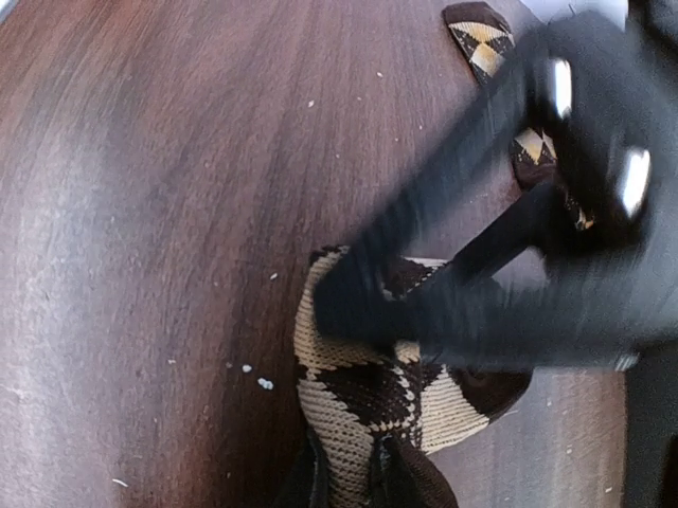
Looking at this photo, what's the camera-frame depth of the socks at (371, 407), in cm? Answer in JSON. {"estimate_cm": 8}
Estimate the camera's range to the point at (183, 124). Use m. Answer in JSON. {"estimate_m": 0.10}
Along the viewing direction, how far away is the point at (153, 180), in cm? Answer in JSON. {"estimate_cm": 9}
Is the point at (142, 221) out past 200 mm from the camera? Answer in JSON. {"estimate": false}
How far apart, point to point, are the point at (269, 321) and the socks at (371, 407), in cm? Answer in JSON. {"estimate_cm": 4}
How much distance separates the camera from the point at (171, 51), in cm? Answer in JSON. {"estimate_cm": 11}
